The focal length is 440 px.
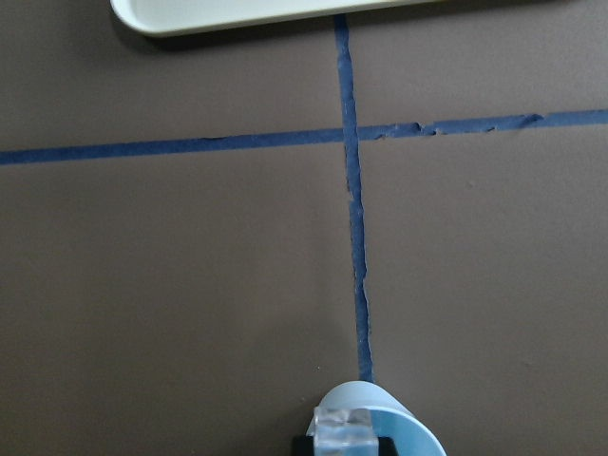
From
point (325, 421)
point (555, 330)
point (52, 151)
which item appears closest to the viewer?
point (325, 421)

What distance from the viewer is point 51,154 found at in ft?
1.033

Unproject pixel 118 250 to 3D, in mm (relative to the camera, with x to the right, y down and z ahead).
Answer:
(-131, 17, 308)

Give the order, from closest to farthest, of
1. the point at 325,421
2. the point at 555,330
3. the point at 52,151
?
the point at 325,421 → the point at 555,330 → the point at 52,151

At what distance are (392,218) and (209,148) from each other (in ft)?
0.452

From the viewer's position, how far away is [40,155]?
1.034ft

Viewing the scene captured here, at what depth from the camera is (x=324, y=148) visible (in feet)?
1.012

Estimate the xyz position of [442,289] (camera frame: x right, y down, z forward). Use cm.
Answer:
(9.3, 4.3, 29.9)

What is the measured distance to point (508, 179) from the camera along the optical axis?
0.303 m

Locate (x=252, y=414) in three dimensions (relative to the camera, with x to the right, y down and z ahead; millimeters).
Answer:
(-36, 127, 297)

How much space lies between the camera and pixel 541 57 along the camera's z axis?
1.010 ft

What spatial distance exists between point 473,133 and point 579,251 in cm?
10.7

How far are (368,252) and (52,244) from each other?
0.222m

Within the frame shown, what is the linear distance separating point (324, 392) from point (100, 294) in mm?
169

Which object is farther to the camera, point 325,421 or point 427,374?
point 427,374

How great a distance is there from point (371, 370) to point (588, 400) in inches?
5.70

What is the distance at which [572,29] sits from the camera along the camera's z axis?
309mm

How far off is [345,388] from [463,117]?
0.200 meters

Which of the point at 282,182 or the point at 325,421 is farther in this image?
the point at 282,182

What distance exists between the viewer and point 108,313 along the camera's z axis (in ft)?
1.003

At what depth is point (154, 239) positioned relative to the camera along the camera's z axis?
30.8 centimetres

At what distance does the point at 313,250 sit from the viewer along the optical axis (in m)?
0.304
